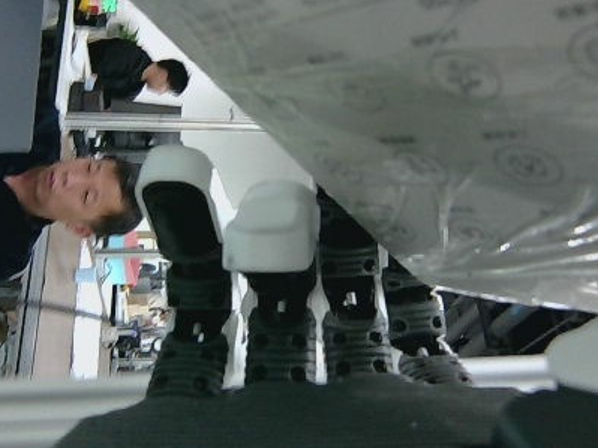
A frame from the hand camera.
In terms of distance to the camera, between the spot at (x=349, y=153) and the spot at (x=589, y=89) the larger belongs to the spot at (x=349, y=153).
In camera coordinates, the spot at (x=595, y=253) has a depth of 10.6 cm.
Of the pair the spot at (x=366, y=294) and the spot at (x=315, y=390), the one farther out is the spot at (x=366, y=294).
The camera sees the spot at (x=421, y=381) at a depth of 15.9 cm.
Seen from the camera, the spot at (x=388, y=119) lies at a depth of 10.0 cm.
